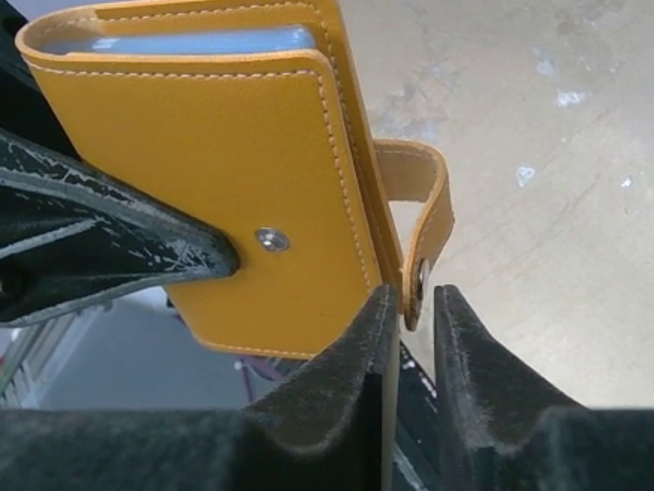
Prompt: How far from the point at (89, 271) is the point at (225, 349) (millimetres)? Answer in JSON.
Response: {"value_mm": 46}

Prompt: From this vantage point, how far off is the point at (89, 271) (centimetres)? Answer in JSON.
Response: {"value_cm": 19.1}

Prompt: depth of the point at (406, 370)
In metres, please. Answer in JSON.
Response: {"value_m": 0.558}

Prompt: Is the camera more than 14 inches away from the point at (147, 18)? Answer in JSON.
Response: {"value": false}

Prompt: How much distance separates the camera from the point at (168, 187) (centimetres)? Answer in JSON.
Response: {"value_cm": 16.5}

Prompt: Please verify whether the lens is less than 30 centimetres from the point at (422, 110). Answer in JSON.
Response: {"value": false}

